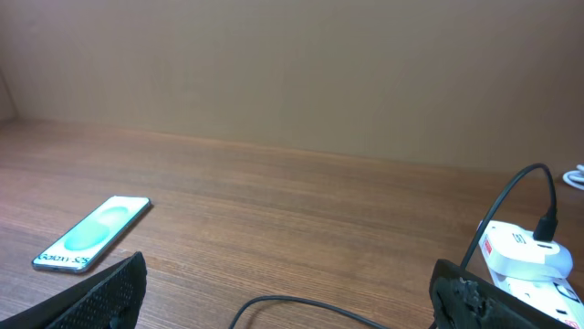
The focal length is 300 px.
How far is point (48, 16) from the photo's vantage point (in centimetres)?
68.1

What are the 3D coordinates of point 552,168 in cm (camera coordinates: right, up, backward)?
(47.4, -0.9, -52.7)

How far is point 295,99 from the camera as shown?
0.605m

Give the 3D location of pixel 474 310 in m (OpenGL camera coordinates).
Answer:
(0.046, -0.037, -0.074)

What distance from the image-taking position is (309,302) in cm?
29.6

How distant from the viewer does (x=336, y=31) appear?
1.738 ft

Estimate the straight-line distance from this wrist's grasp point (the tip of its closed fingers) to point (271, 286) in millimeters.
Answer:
240

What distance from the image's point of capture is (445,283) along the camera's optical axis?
3.39 inches

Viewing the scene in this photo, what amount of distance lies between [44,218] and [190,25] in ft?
1.409

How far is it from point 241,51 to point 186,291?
0.459m

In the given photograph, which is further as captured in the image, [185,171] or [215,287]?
[185,171]

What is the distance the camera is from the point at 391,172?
0.552m

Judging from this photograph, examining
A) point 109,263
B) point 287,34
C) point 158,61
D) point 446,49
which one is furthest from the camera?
point 158,61

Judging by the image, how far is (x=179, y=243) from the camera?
373 mm

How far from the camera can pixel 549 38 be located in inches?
17.75

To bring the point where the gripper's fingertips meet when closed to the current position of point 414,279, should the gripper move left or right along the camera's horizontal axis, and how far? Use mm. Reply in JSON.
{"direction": "right", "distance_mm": 139}

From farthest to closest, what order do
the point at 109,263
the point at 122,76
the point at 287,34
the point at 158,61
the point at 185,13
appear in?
the point at 122,76
the point at 158,61
the point at 185,13
the point at 287,34
the point at 109,263

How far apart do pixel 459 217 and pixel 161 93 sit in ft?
2.140

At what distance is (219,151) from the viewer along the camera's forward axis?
0.632 metres

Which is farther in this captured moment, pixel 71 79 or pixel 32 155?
pixel 71 79

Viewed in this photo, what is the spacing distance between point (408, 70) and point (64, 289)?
0.580 m

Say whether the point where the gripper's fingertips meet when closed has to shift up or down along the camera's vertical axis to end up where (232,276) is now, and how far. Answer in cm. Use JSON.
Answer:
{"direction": "down", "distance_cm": 9.0}

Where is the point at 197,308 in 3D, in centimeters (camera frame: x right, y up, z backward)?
(-9.0, -14.2, -28.9)

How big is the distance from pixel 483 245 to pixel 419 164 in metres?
0.253

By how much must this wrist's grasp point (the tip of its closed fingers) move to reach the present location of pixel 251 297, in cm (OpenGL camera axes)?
(-3.8, -10.2, -20.7)

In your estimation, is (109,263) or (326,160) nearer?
(109,263)

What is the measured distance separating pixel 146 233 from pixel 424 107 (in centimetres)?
50.4
